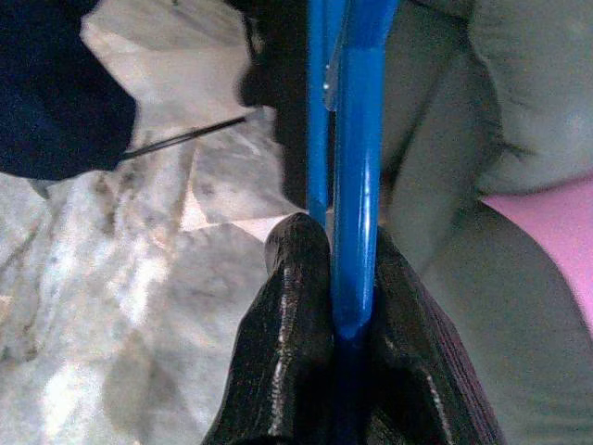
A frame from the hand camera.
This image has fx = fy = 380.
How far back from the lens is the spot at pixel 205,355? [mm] 728 millimetres.
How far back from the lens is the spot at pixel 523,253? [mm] 405 millimetres.
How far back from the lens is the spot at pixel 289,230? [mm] 80 millimetres.
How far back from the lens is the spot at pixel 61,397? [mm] 690 millimetres.
